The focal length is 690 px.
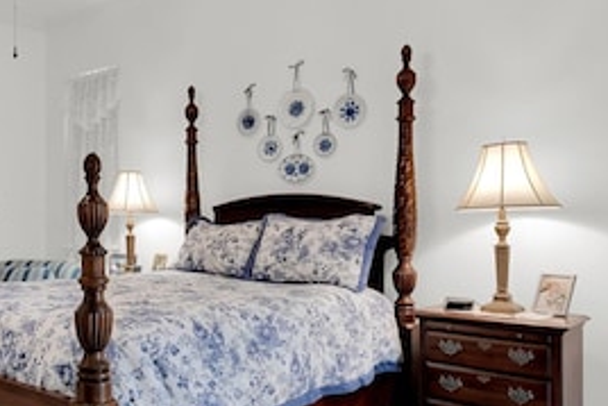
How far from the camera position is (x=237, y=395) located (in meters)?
2.62

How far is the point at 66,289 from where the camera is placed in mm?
3147

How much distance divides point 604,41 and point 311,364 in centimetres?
201

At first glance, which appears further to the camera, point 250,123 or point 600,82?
point 250,123

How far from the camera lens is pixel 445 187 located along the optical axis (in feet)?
13.2

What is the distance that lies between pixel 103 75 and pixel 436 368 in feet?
11.8

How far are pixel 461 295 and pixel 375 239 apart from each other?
0.53m

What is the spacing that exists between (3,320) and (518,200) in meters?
2.34

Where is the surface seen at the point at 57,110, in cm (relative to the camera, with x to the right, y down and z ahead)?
(-220, -84, 586)

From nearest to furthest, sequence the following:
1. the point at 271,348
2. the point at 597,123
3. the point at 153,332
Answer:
the point at 153,332
the point at 271,348
the point at 597,123

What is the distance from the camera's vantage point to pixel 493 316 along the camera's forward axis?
10.9ft

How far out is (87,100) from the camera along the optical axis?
5.64 meters

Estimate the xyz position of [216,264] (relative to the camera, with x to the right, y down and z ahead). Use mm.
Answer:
(-538, 368, 4123)

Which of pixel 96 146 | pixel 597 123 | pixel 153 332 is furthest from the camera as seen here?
pixel 96 146

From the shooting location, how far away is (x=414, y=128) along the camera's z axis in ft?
13.5

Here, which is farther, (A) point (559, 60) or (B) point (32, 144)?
(B) point (32, 144)

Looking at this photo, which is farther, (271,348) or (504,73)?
(504,73)

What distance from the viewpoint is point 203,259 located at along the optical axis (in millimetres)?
4208

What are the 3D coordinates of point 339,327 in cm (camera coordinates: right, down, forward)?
(14, 58, 333)

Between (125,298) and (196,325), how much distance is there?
61 cm

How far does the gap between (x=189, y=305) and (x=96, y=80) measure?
3.36 m

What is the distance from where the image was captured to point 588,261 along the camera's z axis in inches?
142

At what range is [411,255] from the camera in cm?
394
